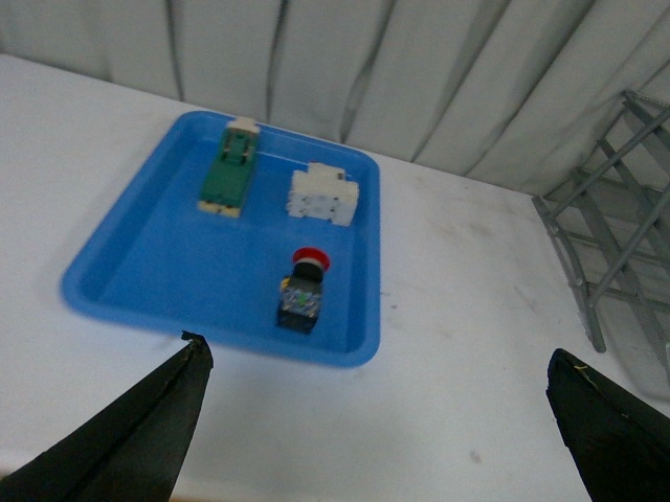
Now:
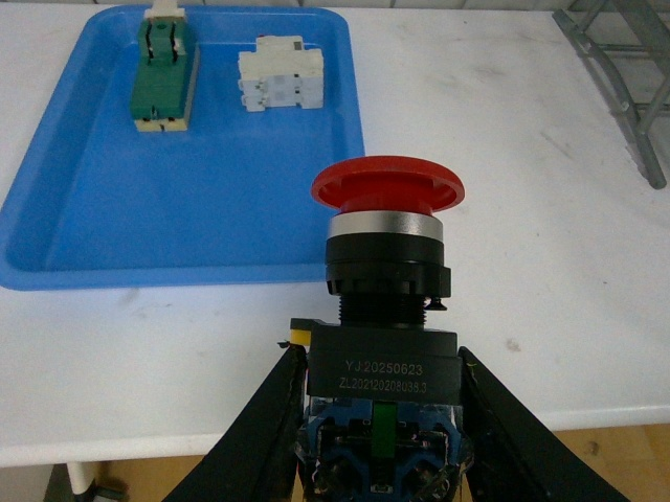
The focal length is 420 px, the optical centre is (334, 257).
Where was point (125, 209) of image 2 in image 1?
[174, 269]
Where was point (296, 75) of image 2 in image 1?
[336, 198]
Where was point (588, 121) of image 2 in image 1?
[551, 287]
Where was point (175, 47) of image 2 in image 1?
[245, 154]
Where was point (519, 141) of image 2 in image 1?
[497, 290]
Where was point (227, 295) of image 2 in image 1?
[248, 360]
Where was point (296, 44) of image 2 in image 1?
[339, 175]
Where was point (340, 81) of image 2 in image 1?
[368, 210]
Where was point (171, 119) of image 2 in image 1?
[229, 207]
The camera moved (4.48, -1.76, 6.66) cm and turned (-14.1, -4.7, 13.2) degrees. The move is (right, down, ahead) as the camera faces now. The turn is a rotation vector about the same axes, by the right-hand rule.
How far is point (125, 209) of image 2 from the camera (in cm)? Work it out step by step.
Same point in image 1: (174, 269)
Lens distortion: small
With the camera's turn undone = (174, 269) rotated by (14.1, 4.7, -13.2) degrees = (205, 198)
Parallax in x = 205 − 125 = 80 px
Pixels from centre = 205 − 334 = -129 px
Depth = (focal length × move right − pixels from centre × move ahead) ÷ parallax = (420 × 4.48 − (-129) × 6.66) ÷ 80 = (1881.6 − (-859.14)) ÷ 80 = 2740.74 ÷ 80 = 34.3 cm
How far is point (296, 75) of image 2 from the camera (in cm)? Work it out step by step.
Same point in image 1: (336, 198)
Lens distortion: small
With the camera's turn undone = (336, 198) rotated by (14.1, 4.7, -13.2) degrees = (345, 84)
Parallax in x = 345 − 296 = 49 px
Pixels from centre = 345 − 334 = 11 px
Depth = (focal length × move right − pixels from centre × move ahead) ÷ parallax = (420 × 4.48 − 11 × 6.66) ÷ 49 = (1881.6 − 73.26) ÷ 49 = 1808.34 ÷ 49 = 36.9 cm
